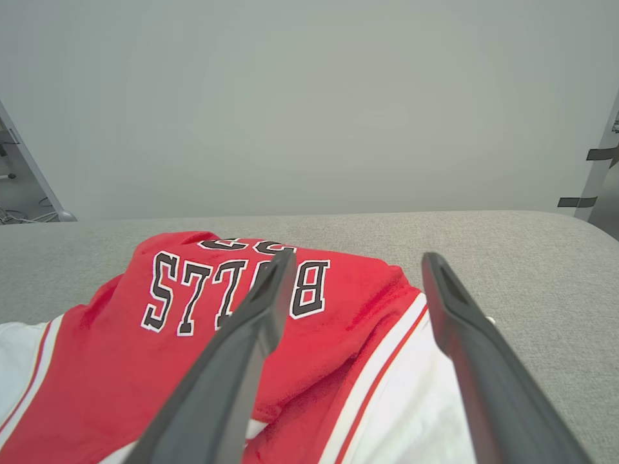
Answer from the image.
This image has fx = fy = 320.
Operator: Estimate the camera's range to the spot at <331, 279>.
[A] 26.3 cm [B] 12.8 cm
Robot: [A]
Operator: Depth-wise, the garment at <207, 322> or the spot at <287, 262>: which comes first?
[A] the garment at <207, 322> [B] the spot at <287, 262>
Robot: [B]
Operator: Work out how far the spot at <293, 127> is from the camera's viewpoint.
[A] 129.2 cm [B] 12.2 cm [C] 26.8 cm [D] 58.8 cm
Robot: [D]
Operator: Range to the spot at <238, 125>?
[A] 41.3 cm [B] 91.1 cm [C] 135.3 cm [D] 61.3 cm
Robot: [D]
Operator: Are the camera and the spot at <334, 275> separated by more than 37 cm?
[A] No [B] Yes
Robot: [A]
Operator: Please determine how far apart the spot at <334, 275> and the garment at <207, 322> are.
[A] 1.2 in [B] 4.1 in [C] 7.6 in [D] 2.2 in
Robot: [B]
